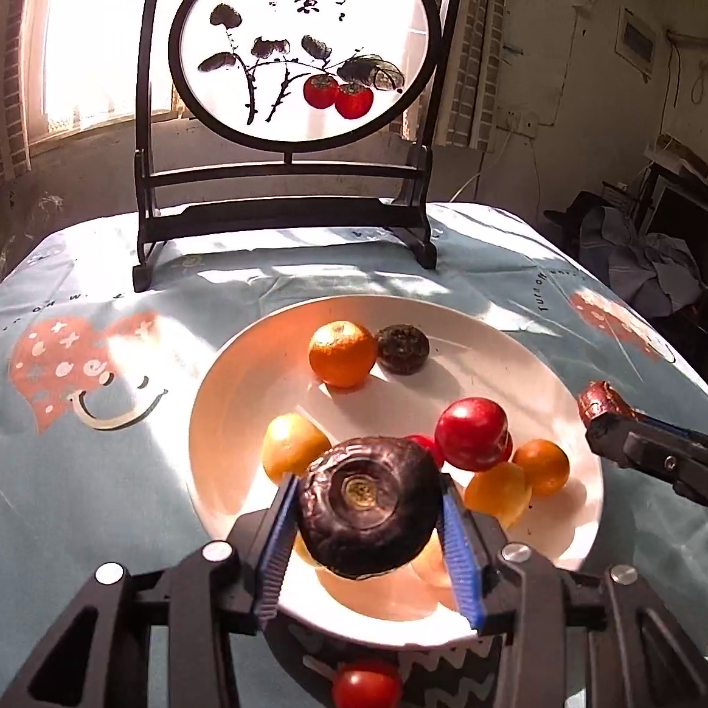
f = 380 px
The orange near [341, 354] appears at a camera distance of 23.7 cm.
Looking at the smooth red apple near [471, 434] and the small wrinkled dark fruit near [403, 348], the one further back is the small wrinkled dark fruit.
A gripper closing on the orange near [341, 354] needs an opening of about 4.5 cm.
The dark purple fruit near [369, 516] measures 4.3 cm across.
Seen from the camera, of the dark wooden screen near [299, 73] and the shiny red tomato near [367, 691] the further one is the dark wooden screen.
